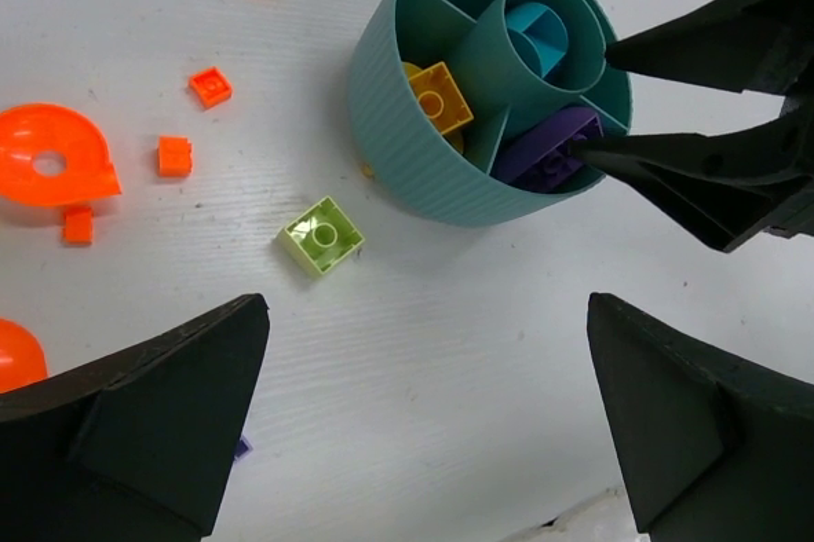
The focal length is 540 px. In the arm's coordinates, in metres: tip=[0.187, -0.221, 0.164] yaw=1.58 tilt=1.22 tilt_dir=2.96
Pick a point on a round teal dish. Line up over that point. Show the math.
Round teal dish: pixel (442, 8)
Spot straight below the gripper: (294, 352)
Offset right in the image: about 0.036 m
Offset up in the image: about 0.156 m
Image right, in the arm's axes = (cos(yaw), sin(yaw)) = (cos(1.58), sin(1.58)) = (-0.009, 1.000)
Image up, in the arm's axes = (-sin(yaw), cos(yaw)) = (-1.000, -0.009)
Move = offset right * image right + offset up * image up = 0.036 * (-0.009, 1.000) + 0.156 * (-1.000, -0.009) = (-0.156, 0.035) m
Goal = tip + move = (0.187, -0.221) + (-0.156, 0.035) = (0.031, -0.186) m
Distance to move = sqrt((-0.156)^2 + 0.035^2) = 0.160 m
Lined up already (within 0.02 m)? 0.160 >= 0.02, so no
